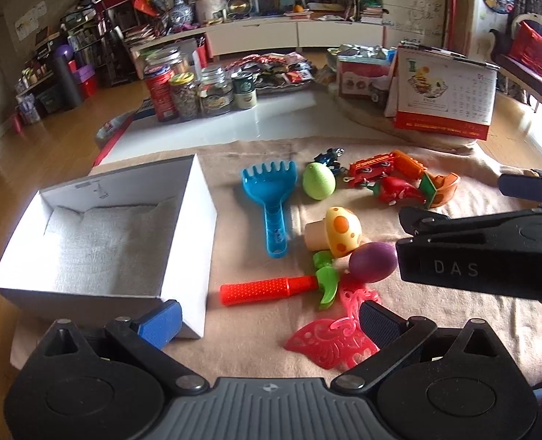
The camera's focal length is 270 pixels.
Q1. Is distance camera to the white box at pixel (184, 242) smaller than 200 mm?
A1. no

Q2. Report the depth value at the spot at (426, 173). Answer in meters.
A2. around 0.388 m

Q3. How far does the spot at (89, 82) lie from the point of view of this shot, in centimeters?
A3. around 272.4 cm

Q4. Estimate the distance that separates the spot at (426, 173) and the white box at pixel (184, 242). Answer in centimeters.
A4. around 37.7 cm

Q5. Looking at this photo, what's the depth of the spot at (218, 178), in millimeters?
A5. around 489 mm

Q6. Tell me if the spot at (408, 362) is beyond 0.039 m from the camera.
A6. yes

